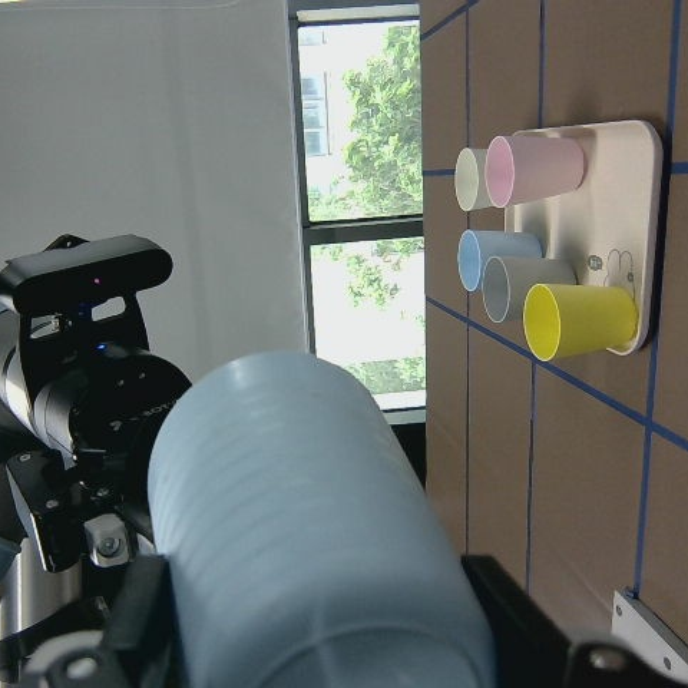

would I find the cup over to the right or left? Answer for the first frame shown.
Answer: right
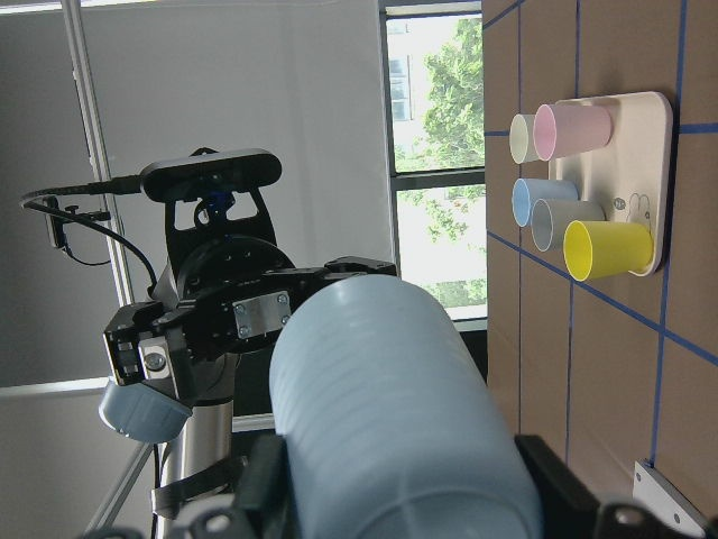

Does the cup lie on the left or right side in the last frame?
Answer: right
